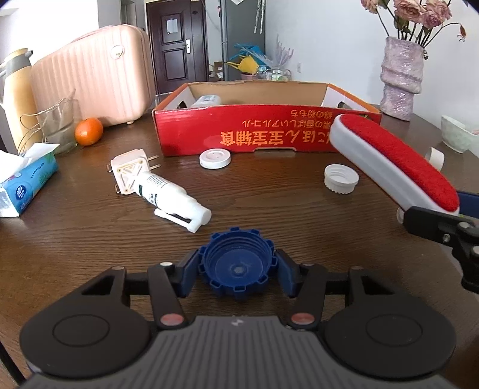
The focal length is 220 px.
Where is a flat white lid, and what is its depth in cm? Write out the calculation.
Location: (215, 158)
Edges: (199, 160), (231, 158)
Size in pixels = sqrt((231 - 199)^2 + (160 - 158)^2) = 32 px
Actual size ≈ 4.1 cm
Distance = focal length * actual size / size in pixels = 220 * 4.1 / 32 = 28.2 cm
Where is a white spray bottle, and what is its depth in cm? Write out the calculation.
Location: (171, 199)
Edges: (163, 218), (179, 185)
Size in pixels = sqrt((179 - 163)^2 + (218 - 185)^2) = 37 px
Actual size ≈ 3.4 cm
Distance = focal length * actual size / size in pixels = 220 * 3.4 / 37 = 20.2 cm
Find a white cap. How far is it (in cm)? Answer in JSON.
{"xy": [341, 179], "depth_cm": 22.9}
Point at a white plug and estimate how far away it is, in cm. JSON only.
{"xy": [129, 171], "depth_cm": 22.9}
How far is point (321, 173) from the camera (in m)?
0.266
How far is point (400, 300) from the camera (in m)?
0.057
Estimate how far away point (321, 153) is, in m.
0.305
